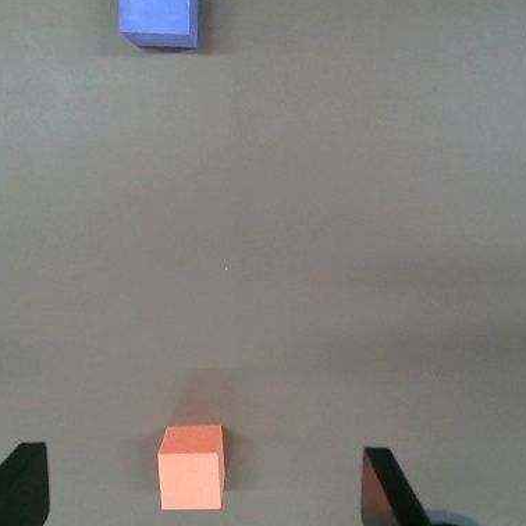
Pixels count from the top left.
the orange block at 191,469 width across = 2.7 inches
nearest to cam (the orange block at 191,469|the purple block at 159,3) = the purple block
